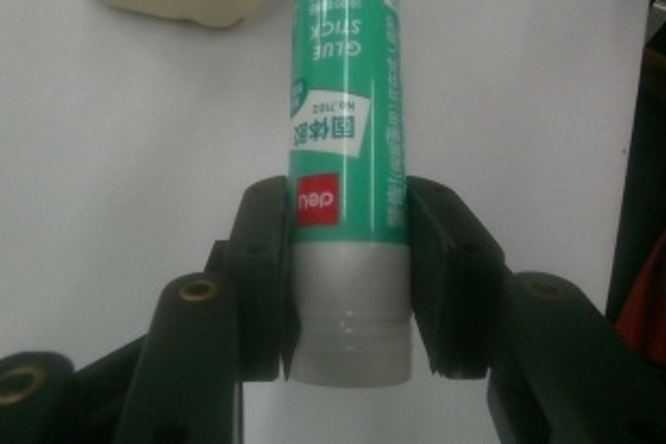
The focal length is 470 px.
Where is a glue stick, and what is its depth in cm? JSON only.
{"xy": [346, 170], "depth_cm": 8.3}
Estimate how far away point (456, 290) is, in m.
0.07
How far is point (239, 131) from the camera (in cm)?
19.4
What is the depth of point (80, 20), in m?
0.20
